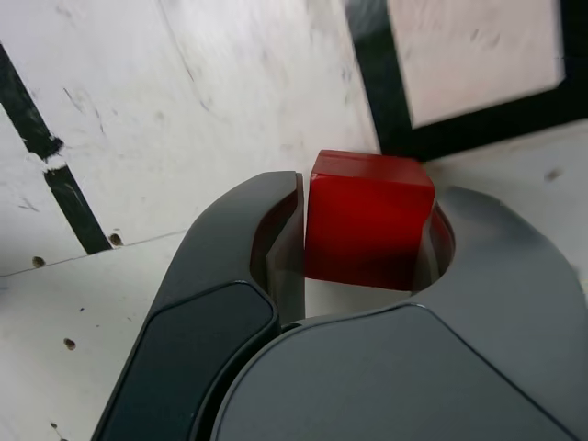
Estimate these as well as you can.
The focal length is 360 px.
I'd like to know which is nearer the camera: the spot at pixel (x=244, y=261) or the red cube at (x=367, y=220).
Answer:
The spot at pixel (x=244, y=261).
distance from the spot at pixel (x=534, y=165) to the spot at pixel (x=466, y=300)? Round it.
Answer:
12 centimetres.
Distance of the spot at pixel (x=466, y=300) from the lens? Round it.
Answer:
7 centimetres.
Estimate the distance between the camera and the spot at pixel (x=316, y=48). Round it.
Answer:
15 centimetres.
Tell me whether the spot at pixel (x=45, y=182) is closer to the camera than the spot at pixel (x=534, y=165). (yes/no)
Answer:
No.
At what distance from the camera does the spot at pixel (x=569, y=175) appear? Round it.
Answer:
15 centimetres.
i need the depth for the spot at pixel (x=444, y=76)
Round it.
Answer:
15 centimetres.
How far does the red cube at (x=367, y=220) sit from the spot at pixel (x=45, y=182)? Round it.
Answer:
19 centimetres.
